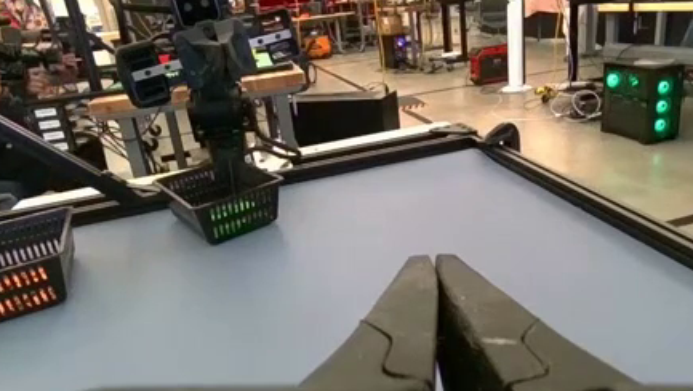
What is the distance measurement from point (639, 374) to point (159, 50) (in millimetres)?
577

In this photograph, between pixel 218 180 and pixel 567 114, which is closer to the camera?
pixel 218 180

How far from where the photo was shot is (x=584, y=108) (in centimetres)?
372.5

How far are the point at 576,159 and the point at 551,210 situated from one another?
265.9 centimetres

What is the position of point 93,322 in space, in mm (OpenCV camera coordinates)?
(-224, 113, 477)

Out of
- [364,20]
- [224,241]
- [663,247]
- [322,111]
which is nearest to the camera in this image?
[663,247]

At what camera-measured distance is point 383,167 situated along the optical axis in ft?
2.508

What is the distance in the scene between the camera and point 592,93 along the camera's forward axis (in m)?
3.689

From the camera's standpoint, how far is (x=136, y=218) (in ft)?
2.345

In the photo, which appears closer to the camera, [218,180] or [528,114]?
[218,180]

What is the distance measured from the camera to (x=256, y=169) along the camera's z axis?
0.663 metres

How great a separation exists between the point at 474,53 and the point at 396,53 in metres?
0.766

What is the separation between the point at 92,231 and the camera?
0.692m

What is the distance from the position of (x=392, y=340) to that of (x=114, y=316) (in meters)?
0.475

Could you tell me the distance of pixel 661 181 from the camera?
8.100ft

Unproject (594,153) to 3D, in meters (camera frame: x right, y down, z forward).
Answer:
(1.475, -0.252, 2.997)

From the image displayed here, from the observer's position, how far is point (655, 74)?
297.4 cm
